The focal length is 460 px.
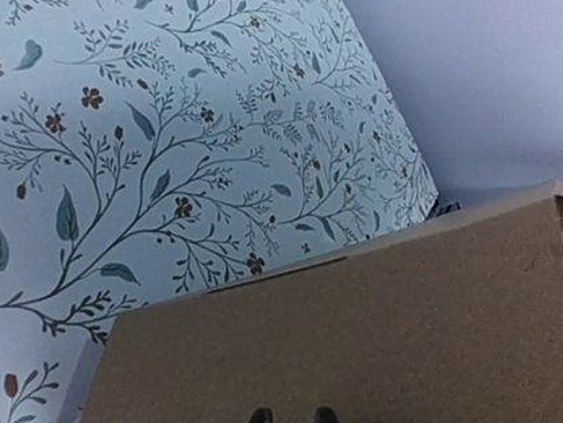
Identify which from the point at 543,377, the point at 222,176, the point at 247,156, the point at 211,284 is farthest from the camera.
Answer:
the point at 247,156

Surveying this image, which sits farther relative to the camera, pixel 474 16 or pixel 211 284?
pixel 474 16

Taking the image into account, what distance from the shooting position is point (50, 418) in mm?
195

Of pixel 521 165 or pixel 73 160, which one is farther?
pixel 521 165

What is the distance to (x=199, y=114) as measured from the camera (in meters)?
0.350

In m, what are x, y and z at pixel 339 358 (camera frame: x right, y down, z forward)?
(0.014, 0.036, 0.107)

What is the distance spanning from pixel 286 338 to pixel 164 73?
0.269 m

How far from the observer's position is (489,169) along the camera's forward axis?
73.5 cm

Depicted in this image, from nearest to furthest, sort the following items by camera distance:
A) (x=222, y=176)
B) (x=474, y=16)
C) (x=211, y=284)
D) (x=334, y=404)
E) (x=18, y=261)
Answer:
(x=334, y=404), (x=18, y=261), (x=211, y=284), (x=222, y=176), (x=474, y=16)

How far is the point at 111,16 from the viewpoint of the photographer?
1.008 feet

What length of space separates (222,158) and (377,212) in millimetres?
244

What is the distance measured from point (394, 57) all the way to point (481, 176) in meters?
0.255

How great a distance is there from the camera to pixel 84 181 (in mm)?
255

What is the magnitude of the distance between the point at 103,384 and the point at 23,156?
0.441 feet

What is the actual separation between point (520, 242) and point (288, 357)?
0.065m

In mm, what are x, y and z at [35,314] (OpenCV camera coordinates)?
(-125, 53, 208)

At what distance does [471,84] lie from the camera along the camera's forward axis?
27.56 inches

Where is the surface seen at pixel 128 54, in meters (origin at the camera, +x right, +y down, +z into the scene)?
(-0.112, -0.113, 0.310)

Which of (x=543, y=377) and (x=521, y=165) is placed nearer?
(x=543, y=377)

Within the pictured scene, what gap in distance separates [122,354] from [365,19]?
0.725m

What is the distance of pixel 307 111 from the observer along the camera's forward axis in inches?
19.04

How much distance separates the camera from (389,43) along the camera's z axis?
2.438 feet

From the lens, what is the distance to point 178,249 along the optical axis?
0.972 ft
